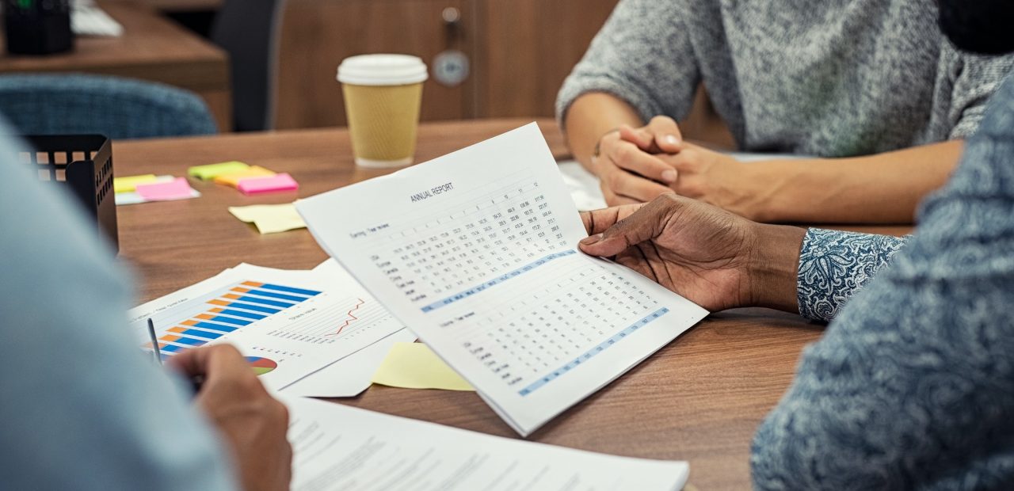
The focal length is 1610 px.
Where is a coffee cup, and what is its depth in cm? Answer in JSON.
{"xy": [383, 107], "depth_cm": 175.7}
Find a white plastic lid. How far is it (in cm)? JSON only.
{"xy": [381, 70], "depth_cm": 174.0}
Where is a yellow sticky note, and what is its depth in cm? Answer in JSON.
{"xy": [418, 369], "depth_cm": 120.0}
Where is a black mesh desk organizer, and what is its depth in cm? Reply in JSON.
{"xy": [79, 173], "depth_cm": 132.9}
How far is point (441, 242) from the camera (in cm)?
119.5
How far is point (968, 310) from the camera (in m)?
0.909
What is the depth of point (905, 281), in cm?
93.6
